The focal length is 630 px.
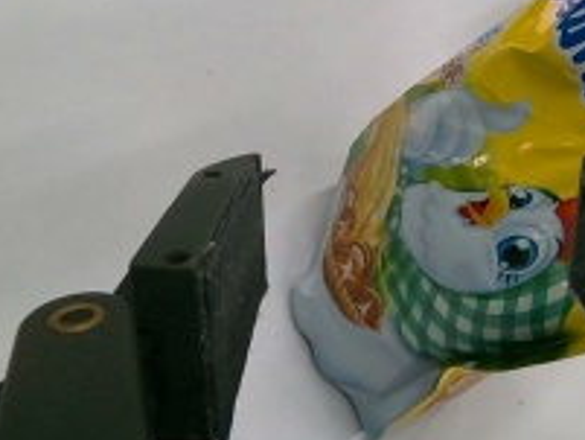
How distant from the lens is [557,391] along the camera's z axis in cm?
24.2

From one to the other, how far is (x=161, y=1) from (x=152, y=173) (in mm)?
76

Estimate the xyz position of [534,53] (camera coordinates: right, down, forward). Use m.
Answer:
(0.064, -0.044, 0.160)

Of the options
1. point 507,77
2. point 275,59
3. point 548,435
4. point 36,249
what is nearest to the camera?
point 507,77

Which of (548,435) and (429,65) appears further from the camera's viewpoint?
(429,65)

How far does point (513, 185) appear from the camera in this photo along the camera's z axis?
0.15m

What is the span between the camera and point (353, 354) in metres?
0.19

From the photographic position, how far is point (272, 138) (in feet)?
0.79

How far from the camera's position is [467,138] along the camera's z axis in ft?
0.55

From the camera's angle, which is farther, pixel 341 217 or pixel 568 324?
pixel 341 217

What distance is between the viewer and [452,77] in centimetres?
18.1

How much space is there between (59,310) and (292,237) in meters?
0.15

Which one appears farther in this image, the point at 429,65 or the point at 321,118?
the point at 429,65

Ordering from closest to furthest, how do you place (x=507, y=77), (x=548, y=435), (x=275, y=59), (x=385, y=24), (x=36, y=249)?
1. (x=507, y=77)
2. (x=36, y=249)
3. (x=548, y=435)
4. (x=275, y=59)
5. (x=385, y=24)

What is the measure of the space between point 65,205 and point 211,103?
65 millimetres

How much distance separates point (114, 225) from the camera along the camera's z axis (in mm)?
202

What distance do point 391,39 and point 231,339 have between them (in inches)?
9.22

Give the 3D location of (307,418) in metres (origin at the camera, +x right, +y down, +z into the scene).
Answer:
(0.005, 0.061, 0.199)

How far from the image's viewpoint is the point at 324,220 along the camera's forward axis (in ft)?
0.76

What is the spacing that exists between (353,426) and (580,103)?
121mm

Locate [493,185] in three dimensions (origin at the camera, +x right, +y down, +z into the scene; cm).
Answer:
(5.2, -0.9, 15.8)

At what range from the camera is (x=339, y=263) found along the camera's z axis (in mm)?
193

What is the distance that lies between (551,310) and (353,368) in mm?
70
